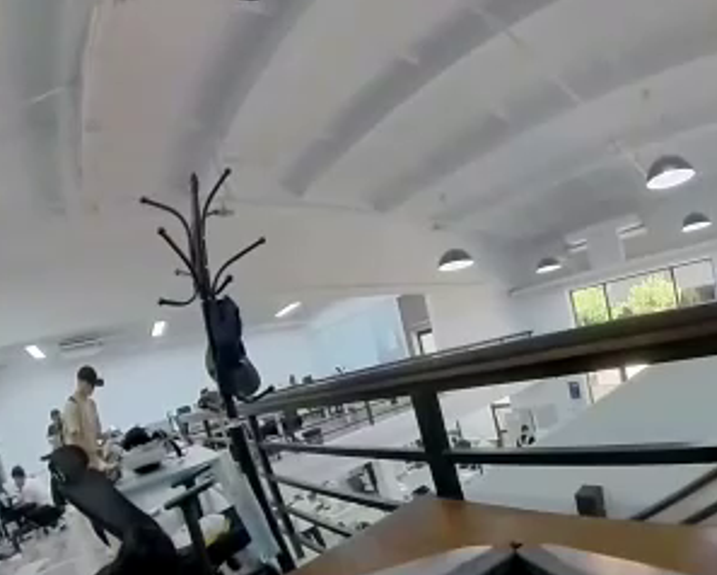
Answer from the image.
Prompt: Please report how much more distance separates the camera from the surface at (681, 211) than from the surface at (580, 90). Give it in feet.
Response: 2.7 ft

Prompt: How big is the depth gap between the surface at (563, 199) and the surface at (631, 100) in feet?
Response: 7.3 ft

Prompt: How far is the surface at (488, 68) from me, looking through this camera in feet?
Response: 12.6 ft

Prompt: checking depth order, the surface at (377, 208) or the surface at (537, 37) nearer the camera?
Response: the surface at (537, 37)

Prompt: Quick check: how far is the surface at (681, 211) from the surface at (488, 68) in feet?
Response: 14.1 ft

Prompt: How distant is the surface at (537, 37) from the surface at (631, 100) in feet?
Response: 5.7 ft

